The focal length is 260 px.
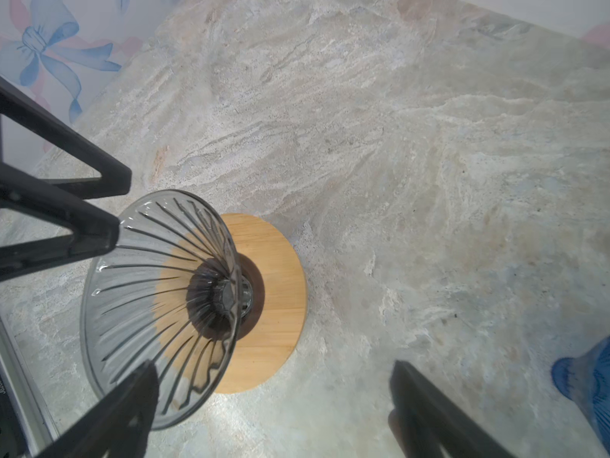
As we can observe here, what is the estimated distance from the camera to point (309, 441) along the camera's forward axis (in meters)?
0.247

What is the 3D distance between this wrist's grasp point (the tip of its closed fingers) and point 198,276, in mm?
118

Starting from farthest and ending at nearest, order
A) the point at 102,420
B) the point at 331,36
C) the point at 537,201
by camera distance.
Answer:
the point at 331,36 > the point at 537,201 > the point at 102,420

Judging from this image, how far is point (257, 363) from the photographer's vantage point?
16.9cm

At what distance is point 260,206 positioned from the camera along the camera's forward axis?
31.4 cm

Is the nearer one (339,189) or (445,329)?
(445,329)

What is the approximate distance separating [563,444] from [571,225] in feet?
0.564

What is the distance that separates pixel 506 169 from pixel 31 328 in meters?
0.610

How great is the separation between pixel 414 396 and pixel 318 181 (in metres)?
0.251

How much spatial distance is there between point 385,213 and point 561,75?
0.751ft

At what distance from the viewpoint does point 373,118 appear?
324mm

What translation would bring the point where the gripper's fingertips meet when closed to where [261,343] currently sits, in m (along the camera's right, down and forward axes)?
(-0.018, 0.022, 0.078)

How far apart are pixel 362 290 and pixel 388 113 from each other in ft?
0.658

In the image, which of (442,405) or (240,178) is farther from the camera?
(240,178)

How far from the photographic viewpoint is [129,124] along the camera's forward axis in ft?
1.239

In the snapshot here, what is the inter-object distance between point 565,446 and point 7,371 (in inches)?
23.74

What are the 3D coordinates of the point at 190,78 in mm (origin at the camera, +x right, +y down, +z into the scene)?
(-183, -222, 384)

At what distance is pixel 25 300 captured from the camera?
32.2cm

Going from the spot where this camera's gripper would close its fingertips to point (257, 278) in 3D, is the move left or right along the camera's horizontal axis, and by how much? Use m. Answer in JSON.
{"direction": "left", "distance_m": 0.023}

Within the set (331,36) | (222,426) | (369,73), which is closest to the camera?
(222,426)

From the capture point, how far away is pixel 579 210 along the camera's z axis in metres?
0.272

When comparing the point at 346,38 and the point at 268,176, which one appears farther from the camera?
the point at 346,38

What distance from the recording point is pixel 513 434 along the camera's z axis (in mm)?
234

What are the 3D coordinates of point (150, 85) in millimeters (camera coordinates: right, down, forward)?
(-256, -221, 393)

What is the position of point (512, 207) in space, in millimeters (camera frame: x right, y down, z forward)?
(202, -20, 279)

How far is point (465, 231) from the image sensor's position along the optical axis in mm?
279

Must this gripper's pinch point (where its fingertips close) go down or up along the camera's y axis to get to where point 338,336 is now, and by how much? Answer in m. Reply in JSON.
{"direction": "down", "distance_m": 0.052}
